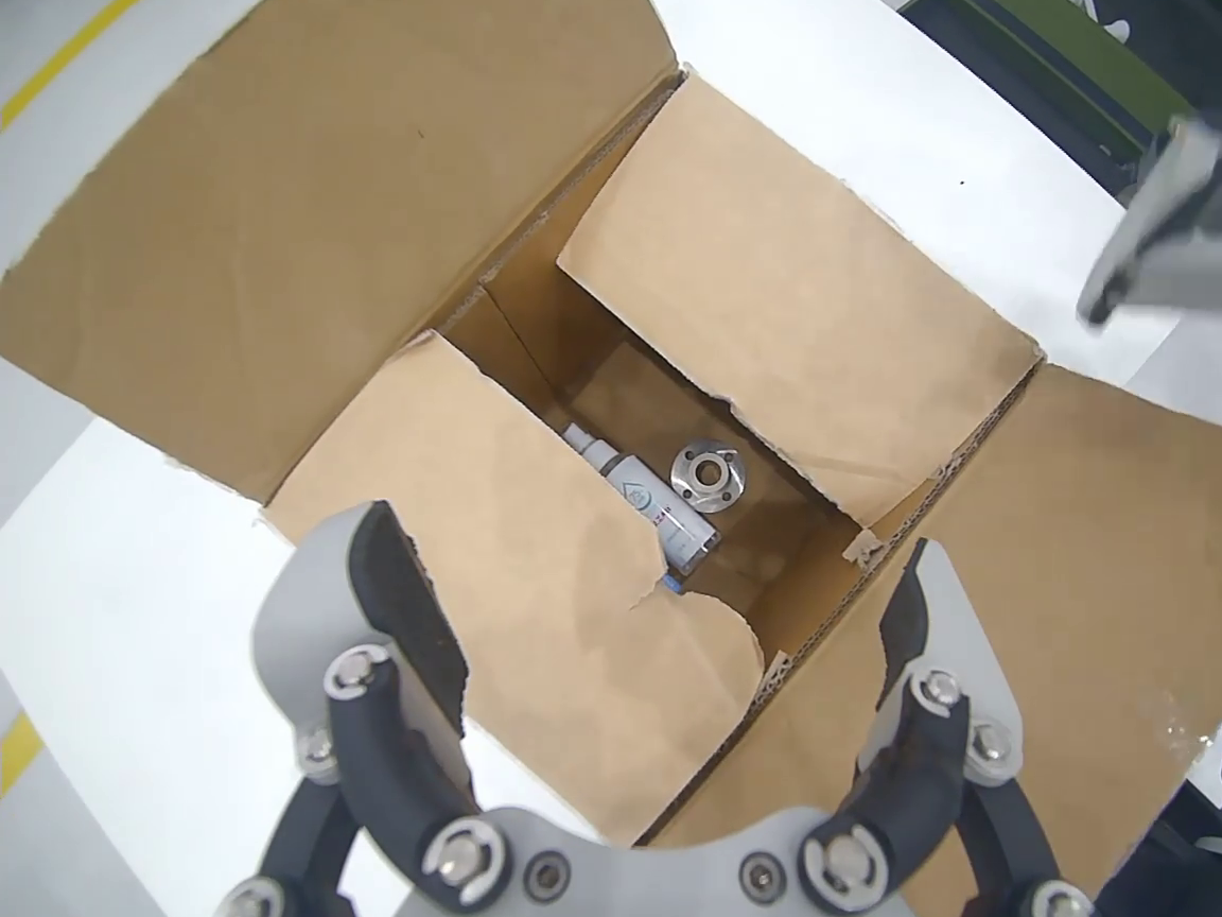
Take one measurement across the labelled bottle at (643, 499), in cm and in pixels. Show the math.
True size: about 13.2 cm
Opposite edges: (567, 427), (704, 558)
Size in the image = sqrt((704 - 567)^2 + (558 - 427)^2) = 190 px
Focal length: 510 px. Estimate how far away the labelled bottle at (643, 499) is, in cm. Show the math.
Depth = focal length * true size / size in the image = 510 * 13.2 / 190 = 35.4 cm
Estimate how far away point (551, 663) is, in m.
0.221
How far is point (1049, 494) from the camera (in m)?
0.210
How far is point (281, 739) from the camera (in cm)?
38.4
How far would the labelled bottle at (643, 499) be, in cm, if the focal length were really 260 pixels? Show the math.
Depth = focal length * true size / size in the image = 260 * 13.2 / 190 = 18.1 cm
